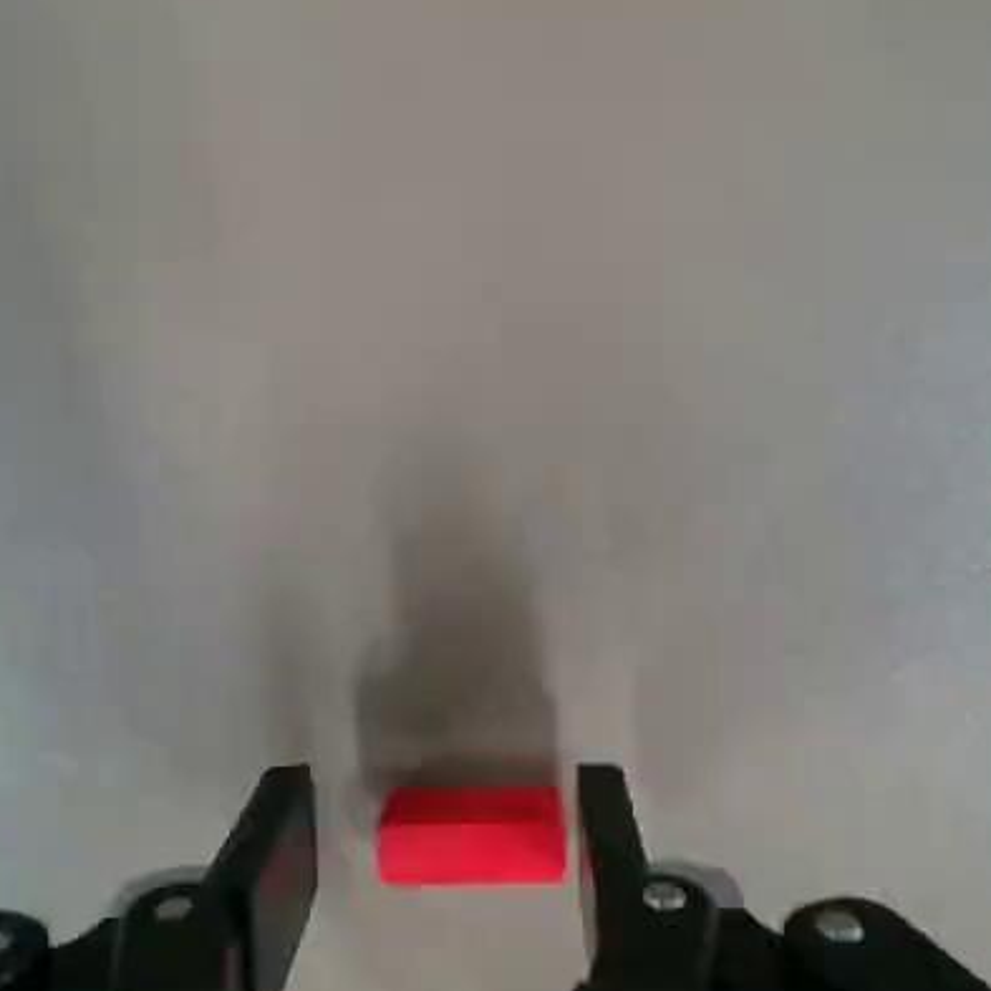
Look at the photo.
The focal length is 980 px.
What's the straight-line gap from fingertip to the red block located at (442, 835) (centimeters)?
~0.7 cm
